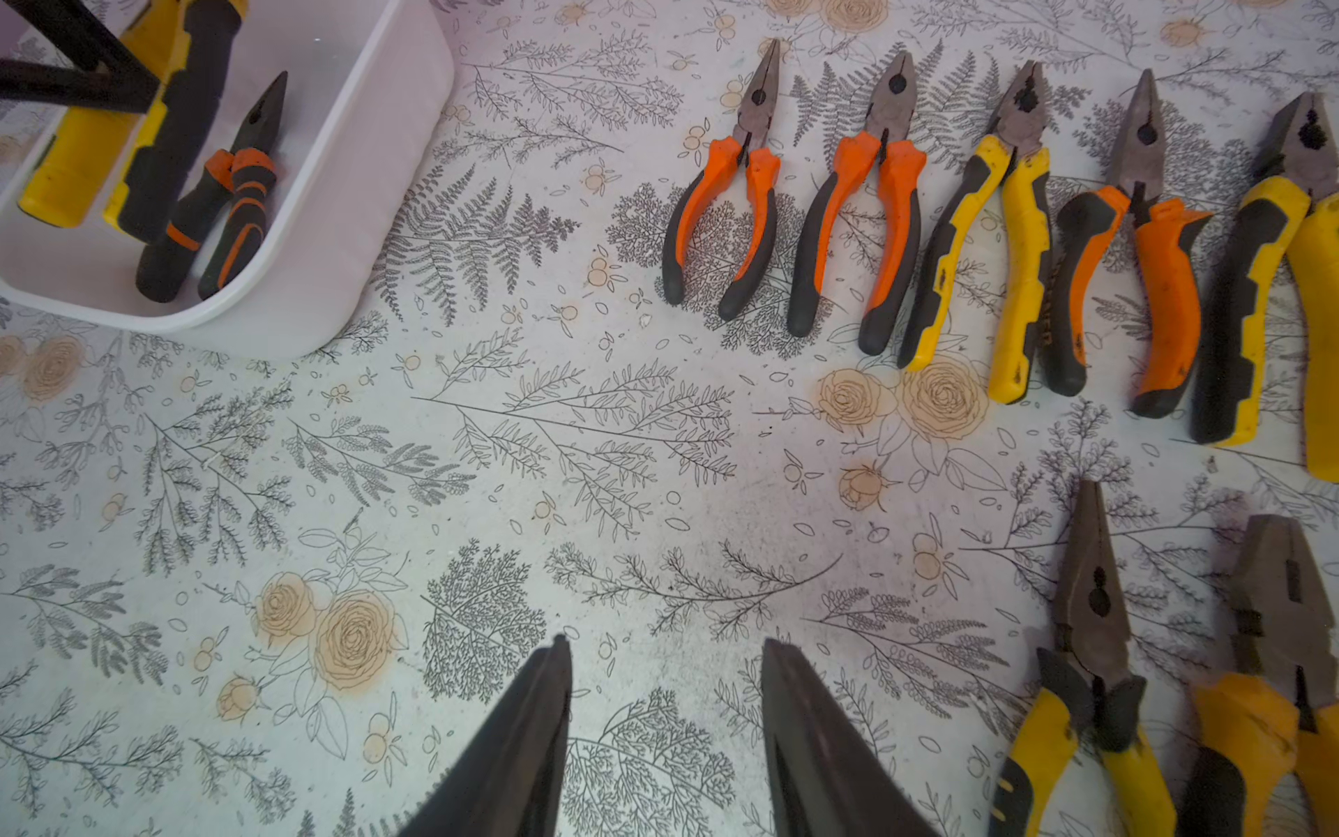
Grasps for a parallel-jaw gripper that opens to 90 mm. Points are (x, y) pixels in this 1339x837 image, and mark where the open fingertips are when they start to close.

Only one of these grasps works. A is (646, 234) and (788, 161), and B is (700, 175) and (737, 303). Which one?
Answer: A

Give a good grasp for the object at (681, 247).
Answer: [[670, 203], [789, 200]]

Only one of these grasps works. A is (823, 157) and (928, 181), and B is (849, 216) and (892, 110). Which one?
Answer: A

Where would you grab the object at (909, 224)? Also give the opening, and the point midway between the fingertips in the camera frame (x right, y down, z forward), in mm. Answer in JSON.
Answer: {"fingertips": [[815, 161], [932, 190]], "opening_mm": 61, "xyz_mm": [114, -116, 250]}

